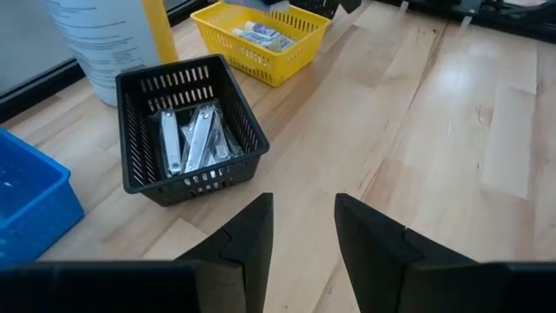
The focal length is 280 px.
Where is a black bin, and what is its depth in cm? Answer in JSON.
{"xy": [140, 96], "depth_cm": 30.2}
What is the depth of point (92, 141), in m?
0.300
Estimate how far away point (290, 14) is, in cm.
39.2
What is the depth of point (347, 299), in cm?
20.8
